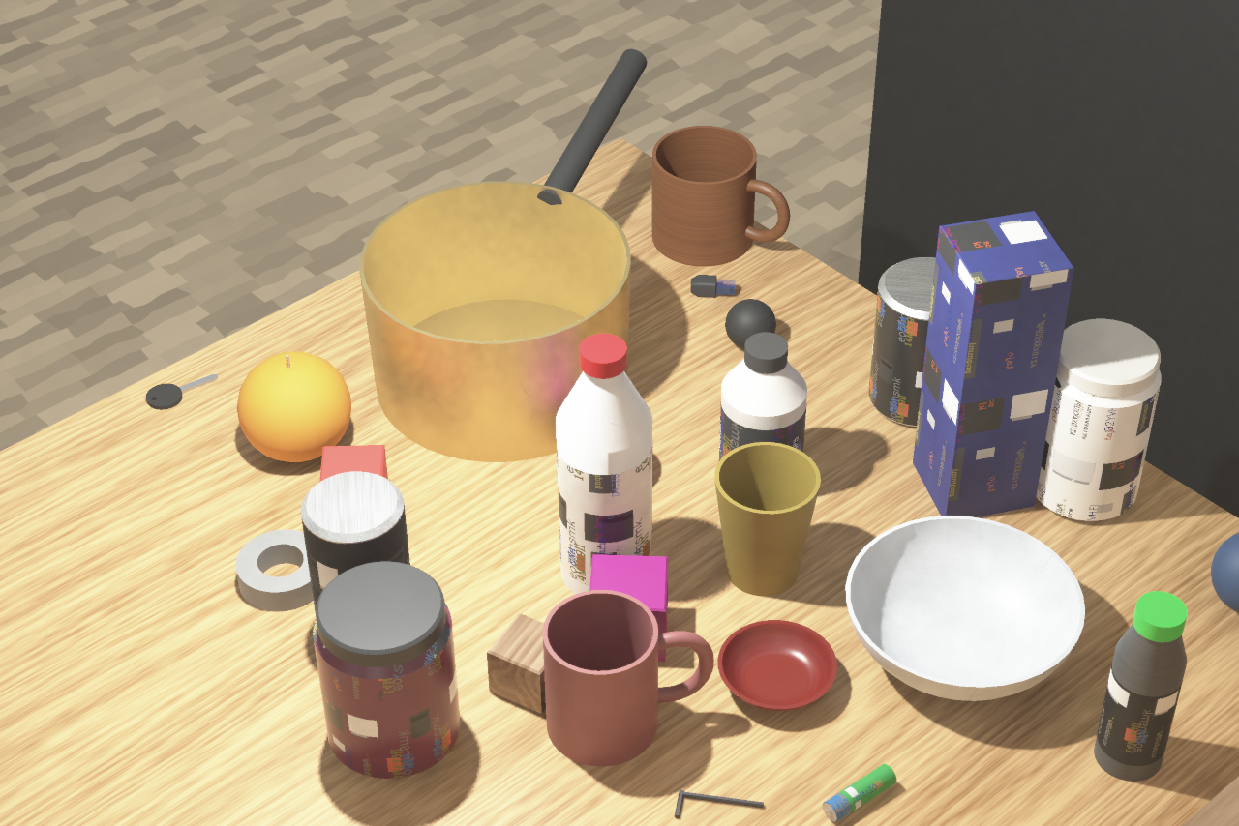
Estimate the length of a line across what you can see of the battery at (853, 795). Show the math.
Physical size ≈ 5.3 cm
Edge pixels: (825, 814), (893, 771)
Size in pixels = √((893 - 825)² + (814 - 771)²) = 80 px
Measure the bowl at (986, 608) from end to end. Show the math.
Physical size ≈ 15.4 cm
Edge pixels: (848, 608), (1084, 608)
Size in pixels = 1084 - 848 = 236 px
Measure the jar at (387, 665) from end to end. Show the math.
Physical size ≈ 13.6 cm
Edge pixels: (373, 563), (403, 776)
Size in pixels = √((403 - 373)² + (776 - 563)²) = 215 px
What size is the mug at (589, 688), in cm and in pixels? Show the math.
Physical size ≈ 10.4 cm
Edge pixels: (548, 735), (654, 617)
Size in pixels = √((654 - 548)² + (735 - 617)²) = 159 px
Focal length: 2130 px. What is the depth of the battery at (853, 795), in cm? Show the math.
Depth = focal length · physical size / size in pixels = 2130 · 5.3 / 80 = 141.1 cm
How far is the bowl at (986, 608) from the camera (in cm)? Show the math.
Depth = focal length · physical size / size in pixels = 2130 · 15.4 / 236 = 139.0 cm
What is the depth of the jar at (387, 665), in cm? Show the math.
Depth = focal length · physical size / size in pixels = 2130 · 13.6 / 215 = 134.7 cm
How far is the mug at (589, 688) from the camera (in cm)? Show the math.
Depth = focal length · physical size / size in pixels = 2130 · 10.4 / 159 = 139.3 cm
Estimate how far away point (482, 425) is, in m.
1.545
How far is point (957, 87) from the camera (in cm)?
205.5
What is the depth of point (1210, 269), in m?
1.913
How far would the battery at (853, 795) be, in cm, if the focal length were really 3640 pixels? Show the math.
Depth = focal length · physical size / size in pixels = 3640 · 5.3 / 80 = 241.2 cm
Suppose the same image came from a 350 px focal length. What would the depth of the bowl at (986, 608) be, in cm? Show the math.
Depth = focal length · physical size / size in pixels = 350 · 15.4 / 236 = 22.8 cm
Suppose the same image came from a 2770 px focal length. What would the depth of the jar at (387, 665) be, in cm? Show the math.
Depth = focal length · physical size / size in pixels = 2770 · 13.6 / 215 = 175.2 cm
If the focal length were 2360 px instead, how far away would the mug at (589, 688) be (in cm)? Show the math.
Depth = focal length · physical size / size in pixels = 2360 · 10.4 / 159 = 154.4 cm
